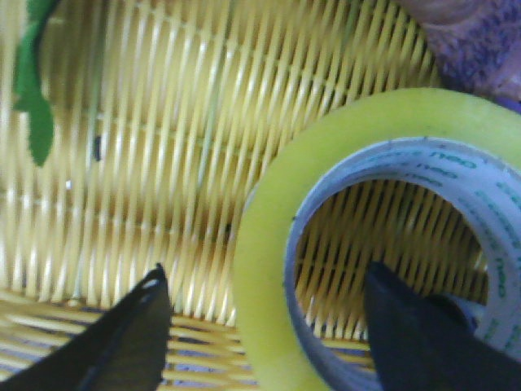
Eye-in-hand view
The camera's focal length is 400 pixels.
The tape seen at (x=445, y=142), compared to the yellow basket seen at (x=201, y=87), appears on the right side in the image.
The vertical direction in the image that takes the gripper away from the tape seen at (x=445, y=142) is down.
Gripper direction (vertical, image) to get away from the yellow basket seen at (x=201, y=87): down.
